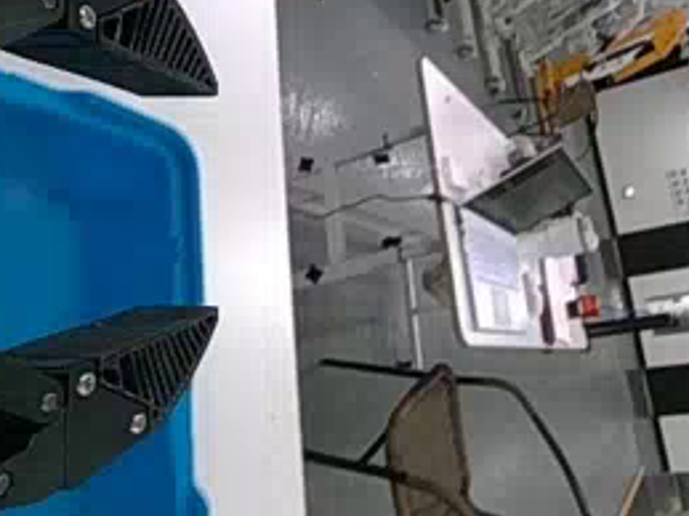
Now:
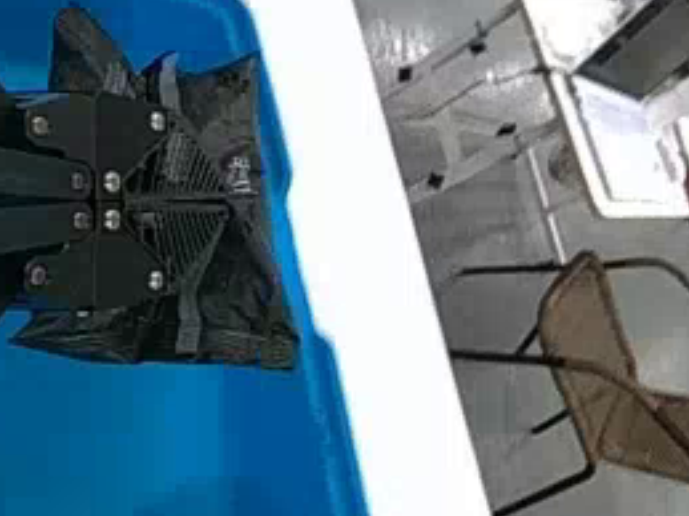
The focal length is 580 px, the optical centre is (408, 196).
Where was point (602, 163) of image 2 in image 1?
[473, 292]
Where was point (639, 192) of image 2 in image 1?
[501, 323]
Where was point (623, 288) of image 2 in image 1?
[471, 403]
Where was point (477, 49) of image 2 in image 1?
[380, 159]
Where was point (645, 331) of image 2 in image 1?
[483, 441]
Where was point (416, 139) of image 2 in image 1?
[305, 228]
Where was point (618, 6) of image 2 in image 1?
[510, 144]
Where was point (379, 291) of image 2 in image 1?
[251, 423]
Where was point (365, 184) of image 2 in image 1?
[259, 311]
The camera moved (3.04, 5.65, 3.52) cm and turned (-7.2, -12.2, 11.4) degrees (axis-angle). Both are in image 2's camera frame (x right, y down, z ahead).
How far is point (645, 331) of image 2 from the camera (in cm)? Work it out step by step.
In image 1: (483, 441)
Lens distortion: small
With the camera's turn undone = (483, 441) rotated by (7.2, 12.2, -11.4) degrees = (649, 339)
Disparity in y = 339 − 331 = 8 px, too small to triangulate
Depth by eye ≈ 295.4 cm
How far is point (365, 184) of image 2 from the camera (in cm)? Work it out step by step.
In image 1: (259, 311)
Lens distortion: small
With the camera's turn undone = (259, 311) rotated by (7.2, 12.2, -11.4) degrees = (404, 249)
Disparity in y = 249 − 184 = 65 px
Pixels from centre = 249 − 196 = 53 px
Depth = (focal length × move down − pixels from centre × move ahead) ÷ disparity = (580 × 5.65 − 53 × 3.52) ÷ 65 = (3277 − 186.56) ÷ 65 = 3090.44 ÷ 65 = 47.5 cm
